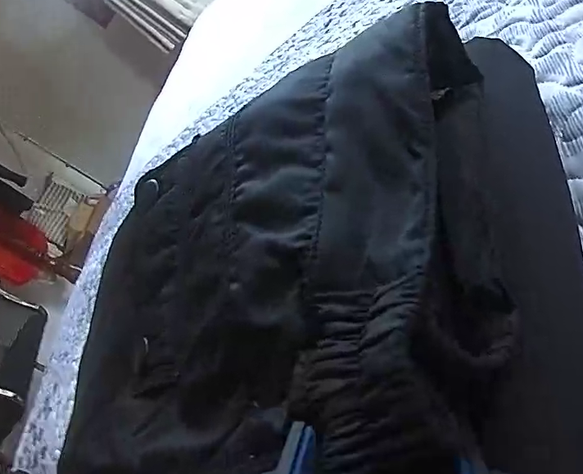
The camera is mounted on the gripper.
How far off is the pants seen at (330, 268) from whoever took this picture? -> roughly 13.2 centimeters
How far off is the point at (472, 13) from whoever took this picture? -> roughly 30.9 centimeters
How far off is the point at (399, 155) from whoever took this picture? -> roughly 13.8 centimeters
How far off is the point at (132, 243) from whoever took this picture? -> roughly 26.3 centimeters
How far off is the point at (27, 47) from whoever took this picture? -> roughly 227.9 centimeters
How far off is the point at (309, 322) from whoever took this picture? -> roughly 13.1 centimeters
